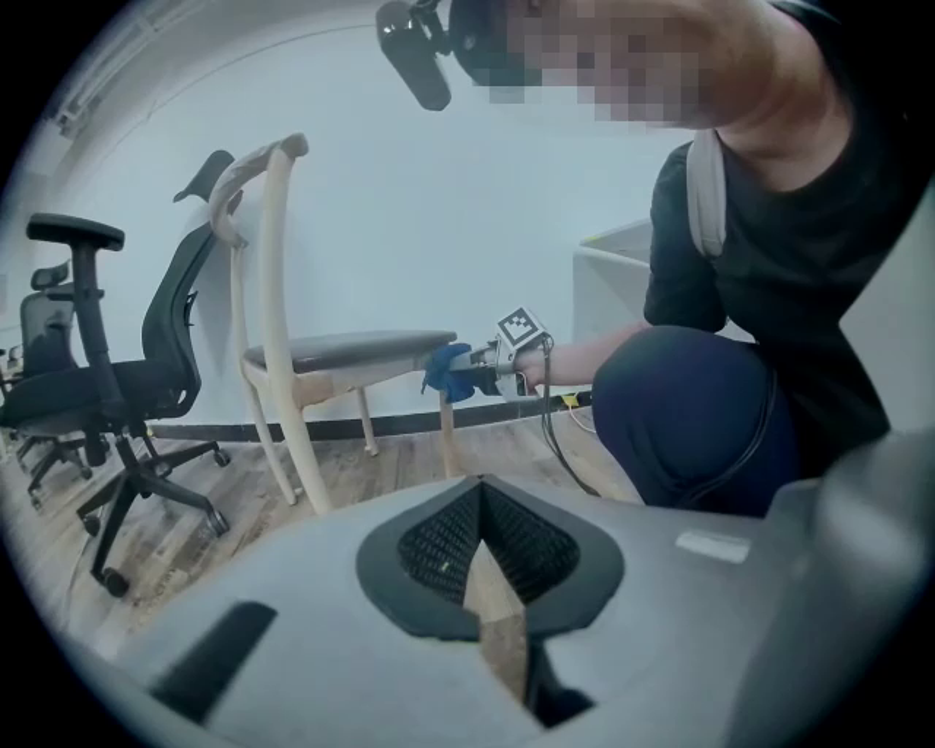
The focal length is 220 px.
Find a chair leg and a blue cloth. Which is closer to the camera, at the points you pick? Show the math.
Chair leg: at (371, 447), depth ~ 71.0 cm
Blue cloth: at (456, 386), depth ~ 42.4 cm
Depths: 42.4 < 71.0
Closer to the camera: blue cloth
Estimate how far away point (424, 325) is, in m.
0.800
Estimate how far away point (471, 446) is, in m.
0.793
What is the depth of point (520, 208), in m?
0.786
